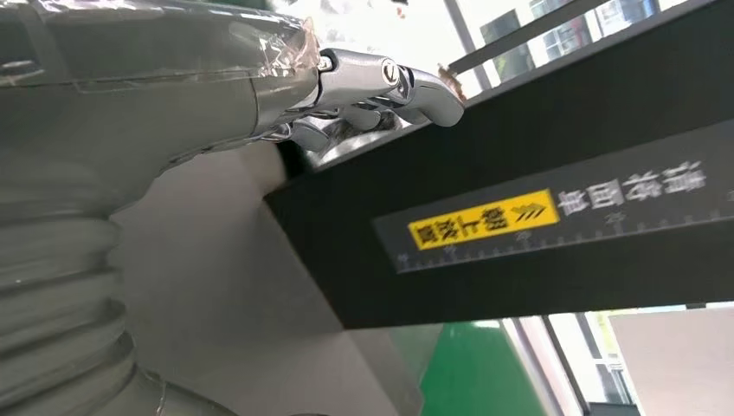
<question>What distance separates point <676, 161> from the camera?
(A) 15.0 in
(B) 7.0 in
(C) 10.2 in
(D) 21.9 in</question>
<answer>(B) 7.0 in</answer>
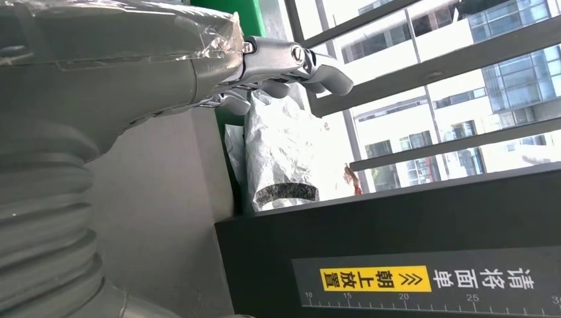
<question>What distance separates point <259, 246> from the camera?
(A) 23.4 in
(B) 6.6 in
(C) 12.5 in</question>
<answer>(C) 12.5 in</answer>
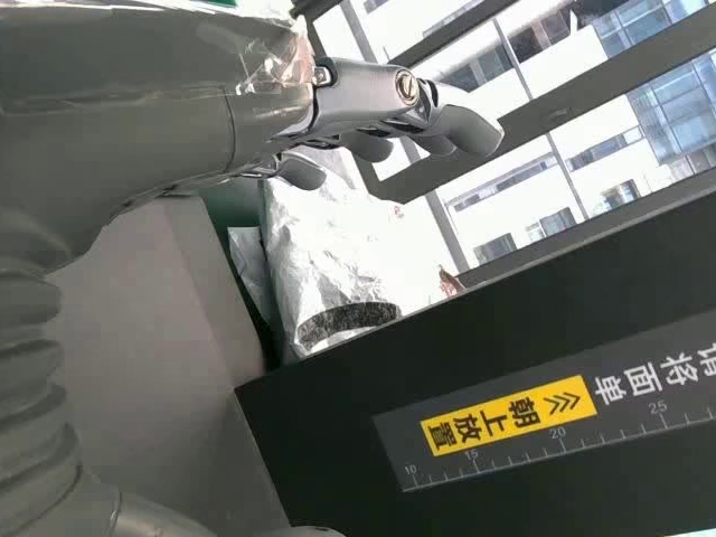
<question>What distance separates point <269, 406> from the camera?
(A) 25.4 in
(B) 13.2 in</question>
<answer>(B) 13.2 in</answer>
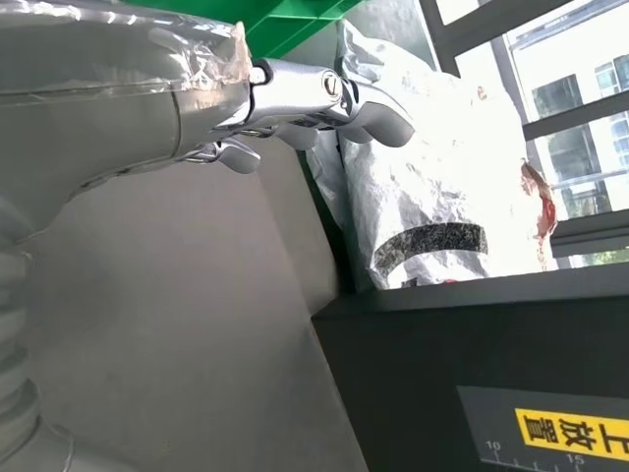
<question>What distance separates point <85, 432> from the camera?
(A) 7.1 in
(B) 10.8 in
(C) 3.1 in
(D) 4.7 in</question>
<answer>(A) 7.1 in</answer>
